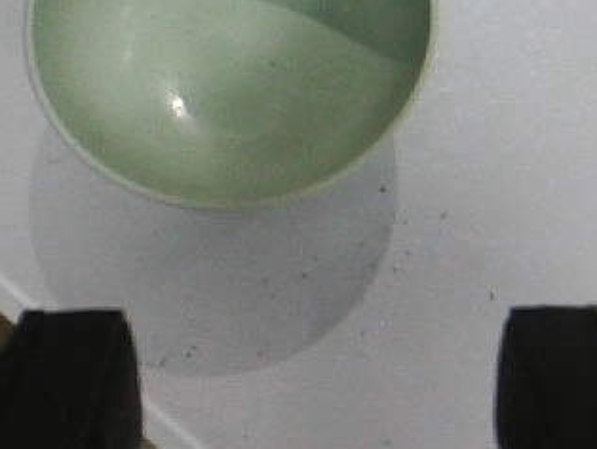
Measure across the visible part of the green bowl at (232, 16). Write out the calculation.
Real span ≈ 12.9 cm
Edges: (29, 22), (430, 22)
Span in the image = 430 - 29 = 401 px
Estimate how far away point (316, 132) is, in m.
0.337
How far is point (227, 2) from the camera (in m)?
0.357
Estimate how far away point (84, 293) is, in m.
0.334
